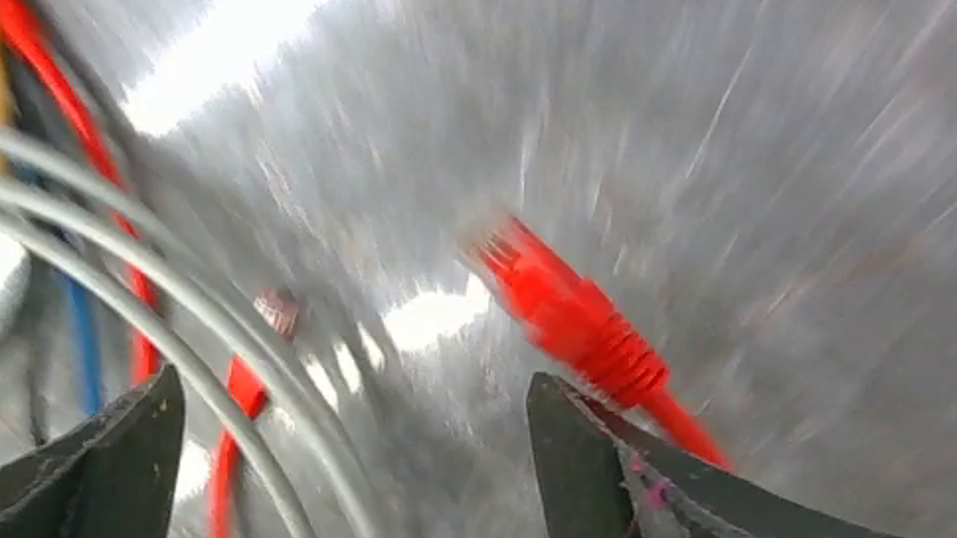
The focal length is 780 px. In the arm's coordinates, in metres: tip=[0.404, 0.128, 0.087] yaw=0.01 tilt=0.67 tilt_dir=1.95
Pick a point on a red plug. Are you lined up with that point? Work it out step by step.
Red plug: pixel (574, 323)
Going straight down, the gripper lands at: (431, 300)
Error right in the picture ≈ 0.039 m
Error up in the picture ≈ 0.001 m
Picture right, in the arm's axes = (cos(yaw), sin(yaw)) = (cos(0.01), sin(0.01)) = (1.000, 0.010)
Picture up, in the arm's axes = (-sin(yaw), cos(yaw)) = (-0.010, 1.000)
Move = error right · picture right + error up · picture up = 0.039 · (1.000, 0.010) + 0.001 · (-0.010, 1.000) = (0.039, 0.001) m
Goal = tip + move = (0.404, 0.128) + (0.039, 0.001) = (0.443, 0.129) m
Length of the move = √(0.039² + 0.001²) = 0.039 m
Lined up (within 0.02 m)? 0.039 ≥ 0.02, so no
